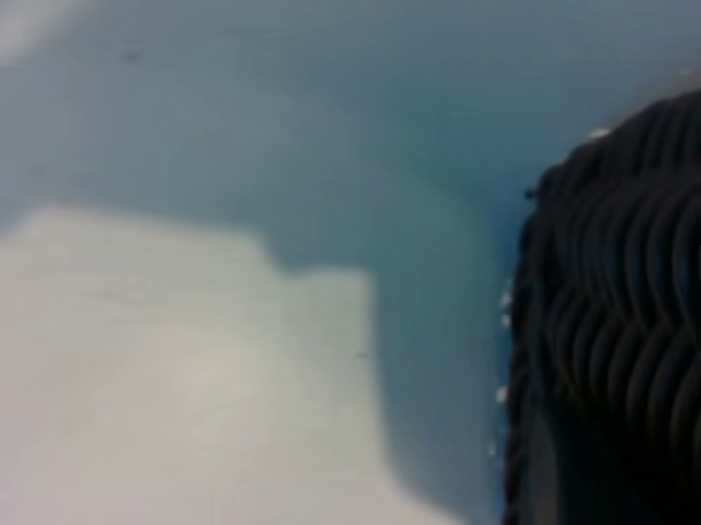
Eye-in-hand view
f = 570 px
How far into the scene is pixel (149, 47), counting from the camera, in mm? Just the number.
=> 118
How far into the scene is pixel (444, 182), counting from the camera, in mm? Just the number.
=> 142
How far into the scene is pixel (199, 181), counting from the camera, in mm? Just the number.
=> 129
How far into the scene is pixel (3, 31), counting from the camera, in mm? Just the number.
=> 111
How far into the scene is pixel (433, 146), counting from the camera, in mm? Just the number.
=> 139
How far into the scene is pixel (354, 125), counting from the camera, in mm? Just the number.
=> 133
